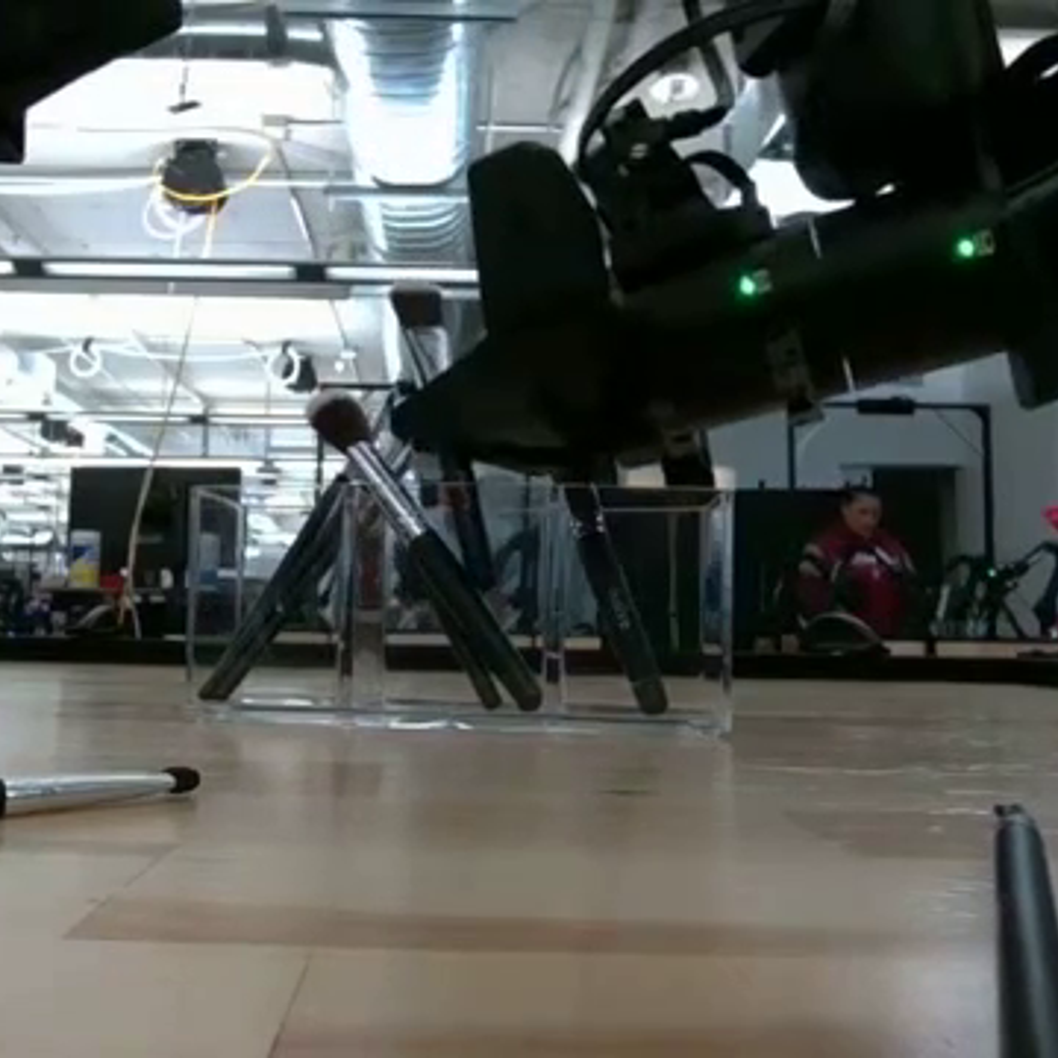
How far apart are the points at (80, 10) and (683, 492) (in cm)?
28.9
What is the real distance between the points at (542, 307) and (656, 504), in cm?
15.9
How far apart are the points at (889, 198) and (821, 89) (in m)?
0.04
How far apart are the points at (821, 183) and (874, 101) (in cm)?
4.2
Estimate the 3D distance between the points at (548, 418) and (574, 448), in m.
0.05
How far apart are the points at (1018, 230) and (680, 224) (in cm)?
9.3
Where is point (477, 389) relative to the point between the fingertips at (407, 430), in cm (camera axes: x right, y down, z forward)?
2.5, -1.1, -3.4
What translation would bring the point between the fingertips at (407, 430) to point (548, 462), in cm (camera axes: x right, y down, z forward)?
5.2, 1.4, -1.9
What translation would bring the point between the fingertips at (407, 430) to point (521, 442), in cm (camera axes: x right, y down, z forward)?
4.0, 0.8, -4.2
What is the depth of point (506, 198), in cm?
25.8
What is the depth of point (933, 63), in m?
0.27
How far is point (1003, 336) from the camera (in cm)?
27.3
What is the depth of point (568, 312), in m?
0.25
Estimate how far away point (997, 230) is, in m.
0.26
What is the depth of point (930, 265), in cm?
26.8
